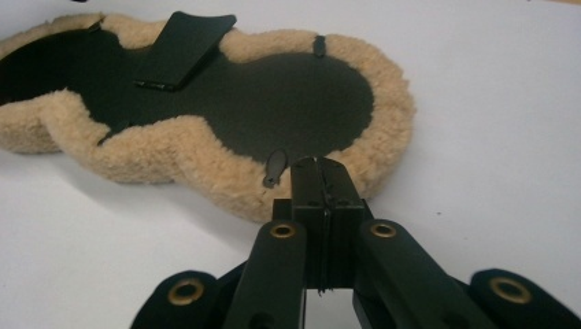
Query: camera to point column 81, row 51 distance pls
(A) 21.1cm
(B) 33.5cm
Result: A
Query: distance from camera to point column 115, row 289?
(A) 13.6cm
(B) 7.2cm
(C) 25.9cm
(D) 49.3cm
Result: A
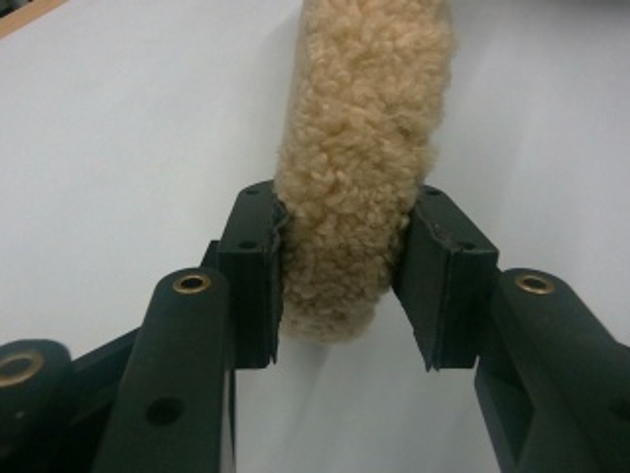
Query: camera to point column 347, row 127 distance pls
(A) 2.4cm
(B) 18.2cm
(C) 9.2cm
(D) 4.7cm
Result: C
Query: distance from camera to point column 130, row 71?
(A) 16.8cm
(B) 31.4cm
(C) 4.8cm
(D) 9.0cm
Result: B
